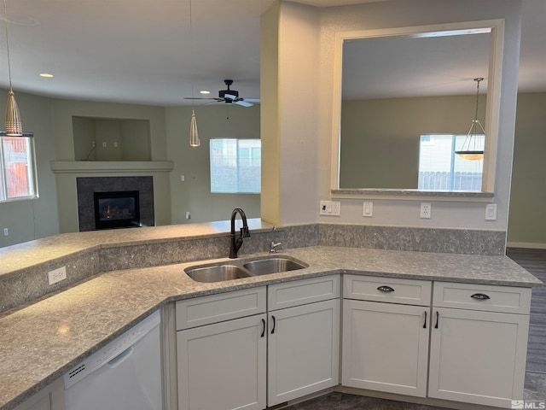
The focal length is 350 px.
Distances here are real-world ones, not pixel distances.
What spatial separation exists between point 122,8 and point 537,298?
4.95 metres

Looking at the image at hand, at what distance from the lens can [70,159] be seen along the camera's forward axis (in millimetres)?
7074

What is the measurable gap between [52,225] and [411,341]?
702cm

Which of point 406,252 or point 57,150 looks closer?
point 406,252

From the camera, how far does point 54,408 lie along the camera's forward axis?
117cm

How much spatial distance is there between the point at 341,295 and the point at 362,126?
4.56m

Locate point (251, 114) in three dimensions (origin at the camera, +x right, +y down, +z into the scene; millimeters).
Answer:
(-463, -1935, 7484)

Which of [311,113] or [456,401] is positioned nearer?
[456,401]

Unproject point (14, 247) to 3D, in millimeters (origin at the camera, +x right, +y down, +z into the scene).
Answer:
(-1492, 244, 2031)

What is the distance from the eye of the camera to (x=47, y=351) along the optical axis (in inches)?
48.3

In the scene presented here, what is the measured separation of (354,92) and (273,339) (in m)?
4.59

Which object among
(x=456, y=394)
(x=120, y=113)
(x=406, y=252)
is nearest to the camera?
(x=456, y=394)

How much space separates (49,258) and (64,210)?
20.1 ft

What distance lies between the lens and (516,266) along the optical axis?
7.13 ft

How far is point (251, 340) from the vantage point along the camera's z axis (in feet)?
6.51

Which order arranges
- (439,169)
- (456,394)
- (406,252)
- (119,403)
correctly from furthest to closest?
(439,169) → (406,252) → (456,394) → (119,403)

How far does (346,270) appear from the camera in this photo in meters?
2.18

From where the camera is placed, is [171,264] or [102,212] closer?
[171,264]

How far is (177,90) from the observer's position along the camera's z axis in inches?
234

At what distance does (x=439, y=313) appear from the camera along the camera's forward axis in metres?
2.08

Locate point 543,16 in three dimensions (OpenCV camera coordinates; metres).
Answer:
(2.19, -1.52, 2.84)

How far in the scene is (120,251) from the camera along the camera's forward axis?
2.17 meters

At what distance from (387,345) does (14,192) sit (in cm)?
653
